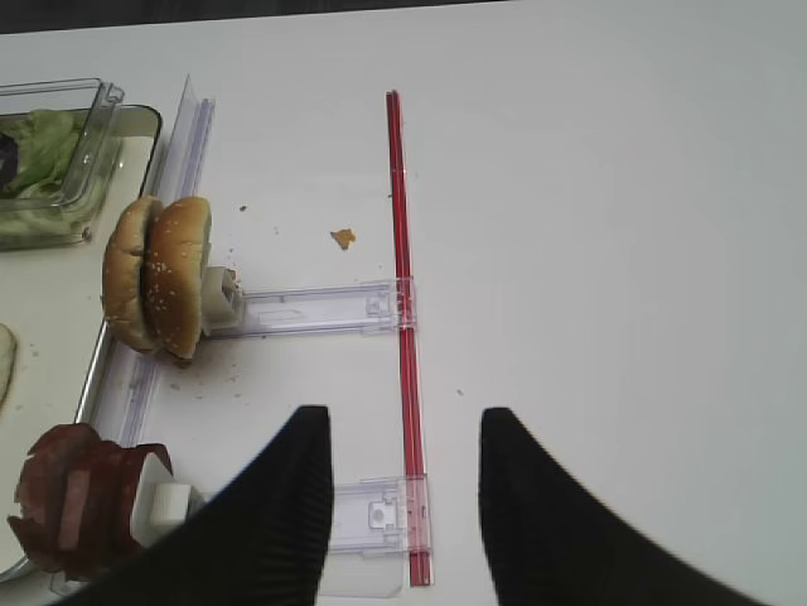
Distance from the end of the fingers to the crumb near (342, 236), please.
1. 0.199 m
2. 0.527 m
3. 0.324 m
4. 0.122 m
3

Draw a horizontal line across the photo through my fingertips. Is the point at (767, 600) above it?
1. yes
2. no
2

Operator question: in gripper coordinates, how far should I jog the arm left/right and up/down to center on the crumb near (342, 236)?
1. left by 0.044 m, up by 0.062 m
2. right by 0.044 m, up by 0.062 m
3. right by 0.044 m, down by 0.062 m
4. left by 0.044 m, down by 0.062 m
4

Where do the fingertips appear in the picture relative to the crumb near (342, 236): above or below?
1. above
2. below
2

